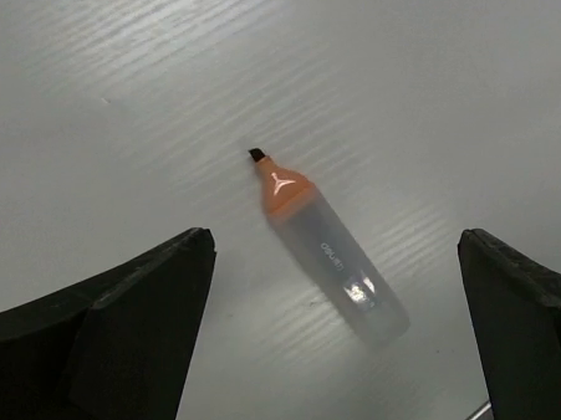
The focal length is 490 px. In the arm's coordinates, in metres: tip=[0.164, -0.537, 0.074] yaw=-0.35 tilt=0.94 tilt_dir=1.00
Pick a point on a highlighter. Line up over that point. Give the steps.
Highlighter: at (309, 228)
Going straight down, the gripper lands at: (302, 226)
Offset right in the picture ≈ 0.002 m
Offset up in the picture ≈ 0.000 m
Picture right, in the arm's axes = (cos(yaw), sin(yaw)) = (cos(-0.35), sin(-0.35)) = (0.939, -0.343)
Picture up, in the arm's axes = (-sin(yaw), cos(yaw)) = (0.343, 0.939)
Move = offset right * picture right + offset up * picture up = 0.002 * (0.939, -0.343) + 0.000 * (0.343, 0.939) = (0.002, -0.001) m
Target = tip + move = (0.164, -0.537) + (0.002, -0.001) = (0.166, -0.538) m
Distance to move = sqrt(0.002^2 + (-0.001)^2) = 0.002 m
Lined up before moving (within 0.02 m)? 0.002 < 0.02, so yes
